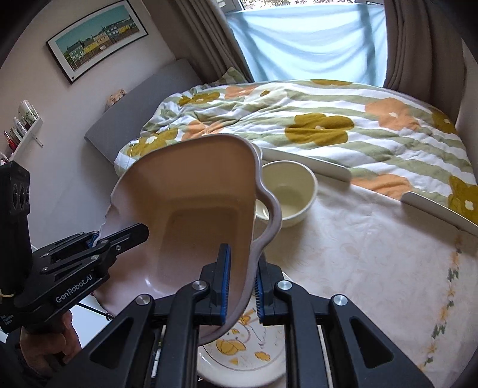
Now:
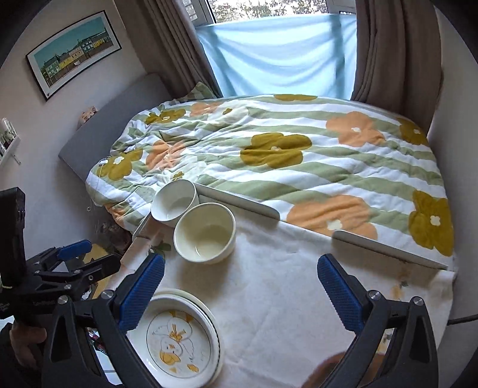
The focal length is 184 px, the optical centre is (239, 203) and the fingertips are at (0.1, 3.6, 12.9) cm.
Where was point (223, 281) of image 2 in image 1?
[297, 247]
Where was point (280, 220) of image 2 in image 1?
[351, 183]
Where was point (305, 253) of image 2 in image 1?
[379, 216]
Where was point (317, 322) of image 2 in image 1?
[396, 287]
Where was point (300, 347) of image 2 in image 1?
[382, 316]
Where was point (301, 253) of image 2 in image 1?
[376, 216]
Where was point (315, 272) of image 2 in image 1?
[390, 236]
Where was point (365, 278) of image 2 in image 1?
[431, 243]
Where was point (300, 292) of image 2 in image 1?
[379, 255]
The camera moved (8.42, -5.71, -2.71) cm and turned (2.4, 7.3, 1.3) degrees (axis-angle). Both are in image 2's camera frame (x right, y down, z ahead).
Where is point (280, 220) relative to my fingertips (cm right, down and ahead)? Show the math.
Same point in image 1: (351, 183)
Lens distortion: too large to triangulate
Depth: about 32.6 cm
Right of the camera: about 7.5 cm
Down from the camera: about 3.1 cm
Offset = (right, down, depth) - fingertips = (7.5, 3.1, 32.6) - (0.1, 3.6, 12.9) = (7.4, -0.5, 19.7) cm
Between the fingers? no
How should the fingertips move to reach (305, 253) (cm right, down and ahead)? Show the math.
Same point in image 1: (379, 216)
Lens distortion: too large to triangulate
Depth: about 28.4 cm
Right of the camera: about 10.9 cm
Down from the camera: about 8.4 cm
Offset = (right, down, depth) - fingertips = (10.9, 8.4, 28.4) - (0.1, 3.6, 12.9) = (10.8, 4.8, 15.5) cm
Between the fingers? no
